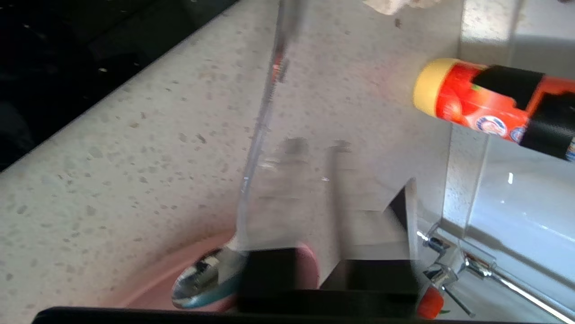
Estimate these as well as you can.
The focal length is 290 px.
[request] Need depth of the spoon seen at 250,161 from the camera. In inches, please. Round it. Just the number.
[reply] 7
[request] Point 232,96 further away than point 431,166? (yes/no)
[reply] no
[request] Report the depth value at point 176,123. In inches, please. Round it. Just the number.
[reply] 6
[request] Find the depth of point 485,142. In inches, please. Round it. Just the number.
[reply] 16
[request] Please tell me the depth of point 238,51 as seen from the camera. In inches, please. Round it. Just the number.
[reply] 6
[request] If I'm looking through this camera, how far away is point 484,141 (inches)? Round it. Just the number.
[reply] 16
